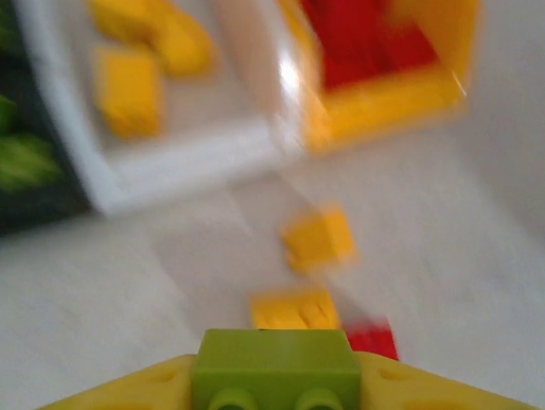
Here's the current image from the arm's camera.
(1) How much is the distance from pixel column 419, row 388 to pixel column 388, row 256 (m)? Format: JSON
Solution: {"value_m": 0.21}
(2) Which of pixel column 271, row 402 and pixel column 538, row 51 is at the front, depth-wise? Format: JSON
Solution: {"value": "pixel column 271, row 402"}
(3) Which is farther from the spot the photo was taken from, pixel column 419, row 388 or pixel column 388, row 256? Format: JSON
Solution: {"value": "pixel column 388, row 256"}
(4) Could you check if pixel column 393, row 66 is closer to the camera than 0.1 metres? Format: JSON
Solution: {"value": false}
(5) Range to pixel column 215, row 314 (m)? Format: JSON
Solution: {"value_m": 0.24}
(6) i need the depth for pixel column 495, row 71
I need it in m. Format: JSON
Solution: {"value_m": 0.33}
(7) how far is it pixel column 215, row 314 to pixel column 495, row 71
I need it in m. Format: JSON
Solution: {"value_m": 0.29}
